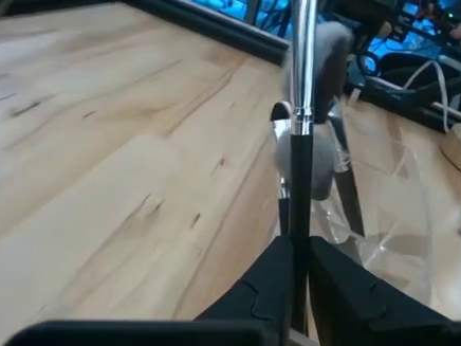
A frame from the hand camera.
Query: Which way and how far, horizontally and vertically, to line the fingers up with the thin brush at (298, 138)?
Result: left by 0.002 metres, then up by 0.036 metres
